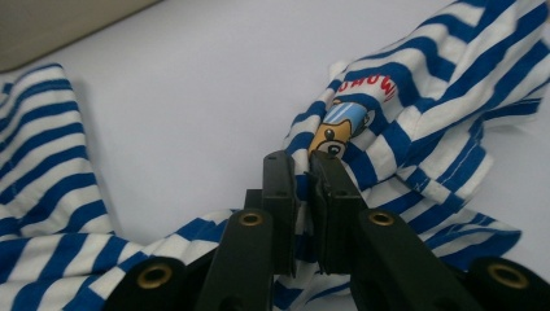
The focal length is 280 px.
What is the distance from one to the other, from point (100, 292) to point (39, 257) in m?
0.033

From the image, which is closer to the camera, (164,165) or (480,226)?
(480,226)

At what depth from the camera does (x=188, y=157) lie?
0.552 ft

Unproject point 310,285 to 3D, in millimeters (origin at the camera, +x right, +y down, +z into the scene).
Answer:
(12, 45, 97)

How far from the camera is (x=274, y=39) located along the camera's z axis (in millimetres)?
226

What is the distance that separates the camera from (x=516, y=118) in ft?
0.546

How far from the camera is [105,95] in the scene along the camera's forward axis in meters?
0.198

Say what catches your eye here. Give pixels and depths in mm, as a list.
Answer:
- garment (428,97): 120 mm

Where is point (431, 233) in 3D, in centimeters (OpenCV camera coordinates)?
(7.0, 3.5, 12.5)

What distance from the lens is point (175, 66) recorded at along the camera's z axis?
0.696 ft

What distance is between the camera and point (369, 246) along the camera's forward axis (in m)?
0.061

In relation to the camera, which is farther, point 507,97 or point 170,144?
point 170,144

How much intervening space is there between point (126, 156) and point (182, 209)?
5.3 centimetres

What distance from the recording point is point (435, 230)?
126 millimetres

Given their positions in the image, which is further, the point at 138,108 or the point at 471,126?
the point at 138,108

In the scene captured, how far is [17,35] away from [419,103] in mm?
267

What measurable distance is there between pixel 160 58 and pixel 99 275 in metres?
0.167

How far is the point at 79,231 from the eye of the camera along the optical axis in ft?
0.414
